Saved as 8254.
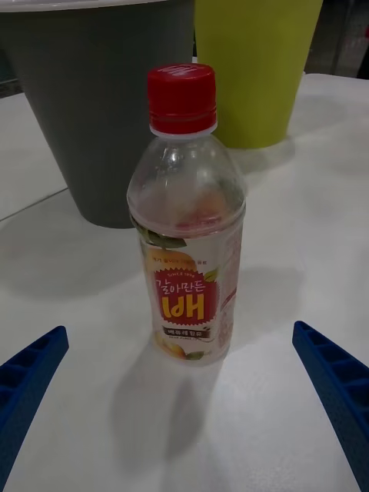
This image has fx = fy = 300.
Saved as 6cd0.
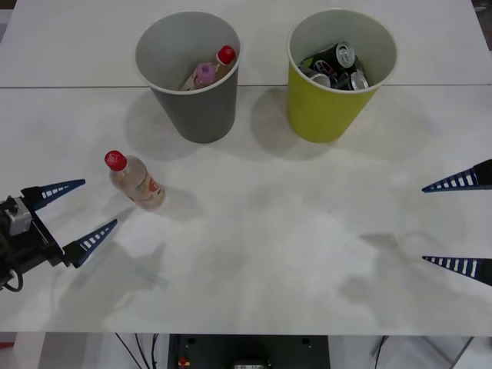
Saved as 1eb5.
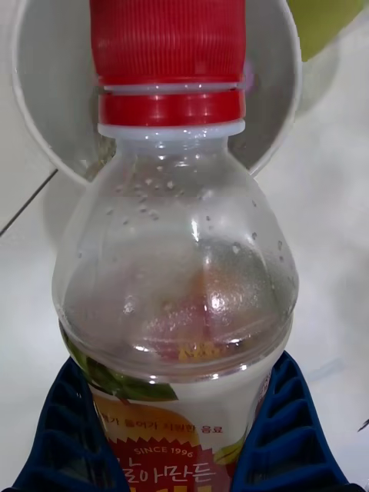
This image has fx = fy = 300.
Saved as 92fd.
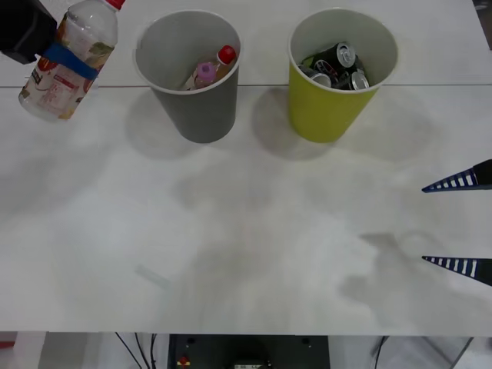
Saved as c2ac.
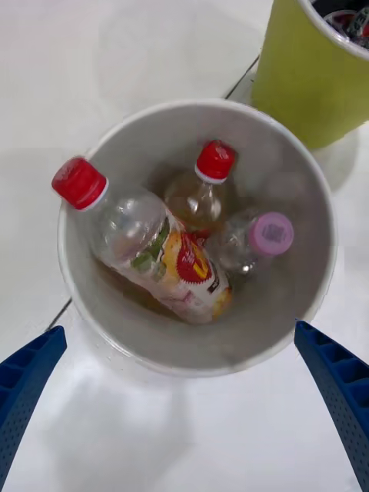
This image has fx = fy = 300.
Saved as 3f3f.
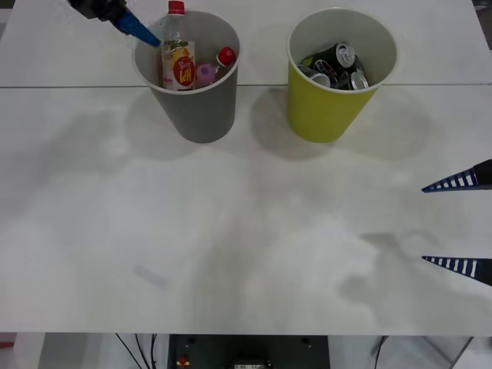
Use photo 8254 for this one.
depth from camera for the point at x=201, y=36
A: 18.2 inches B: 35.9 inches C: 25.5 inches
A
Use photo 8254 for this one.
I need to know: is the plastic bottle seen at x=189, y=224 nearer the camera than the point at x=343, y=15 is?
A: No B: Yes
B
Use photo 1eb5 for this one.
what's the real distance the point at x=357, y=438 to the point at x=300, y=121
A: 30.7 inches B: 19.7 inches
B
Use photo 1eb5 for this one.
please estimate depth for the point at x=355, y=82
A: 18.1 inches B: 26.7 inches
A
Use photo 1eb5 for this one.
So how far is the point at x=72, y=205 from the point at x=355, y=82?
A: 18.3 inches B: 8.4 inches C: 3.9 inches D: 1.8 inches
A
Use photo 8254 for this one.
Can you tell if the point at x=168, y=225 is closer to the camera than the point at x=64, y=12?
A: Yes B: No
A
